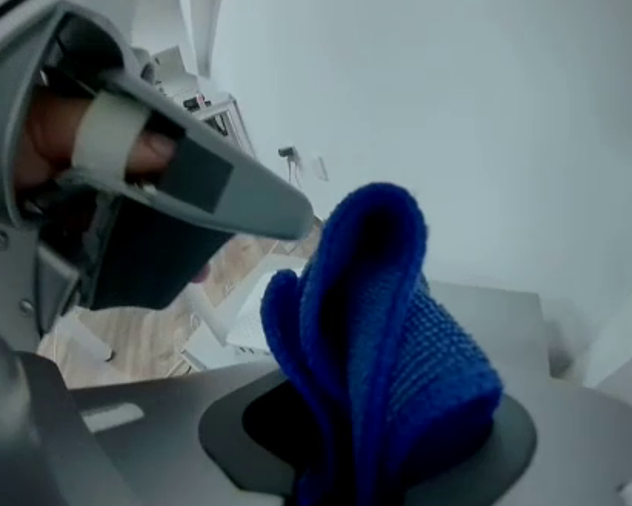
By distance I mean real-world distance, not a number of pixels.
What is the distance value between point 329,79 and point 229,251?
0.995 m

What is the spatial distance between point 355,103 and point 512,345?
489 mm

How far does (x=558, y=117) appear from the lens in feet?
0.400

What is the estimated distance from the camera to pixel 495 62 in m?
0.150

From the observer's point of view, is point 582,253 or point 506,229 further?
point 506,229

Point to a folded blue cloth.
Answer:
(380, 309)

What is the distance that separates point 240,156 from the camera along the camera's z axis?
0.077 meters

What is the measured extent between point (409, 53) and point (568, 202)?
290mm

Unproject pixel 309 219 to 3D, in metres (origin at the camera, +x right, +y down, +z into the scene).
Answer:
(-0.003, -0.015, 0.105)

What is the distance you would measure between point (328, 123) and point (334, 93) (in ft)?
0.324

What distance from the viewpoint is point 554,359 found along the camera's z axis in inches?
9.44

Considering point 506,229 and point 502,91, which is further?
point 506,229

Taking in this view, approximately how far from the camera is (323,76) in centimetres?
46.6

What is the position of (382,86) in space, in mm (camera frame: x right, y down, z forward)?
(99, -283, 327)

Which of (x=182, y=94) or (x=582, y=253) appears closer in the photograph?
(x=582, y=253)

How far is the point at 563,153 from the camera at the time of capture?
134mm

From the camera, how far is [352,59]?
0.351 m

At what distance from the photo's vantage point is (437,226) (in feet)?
1.240
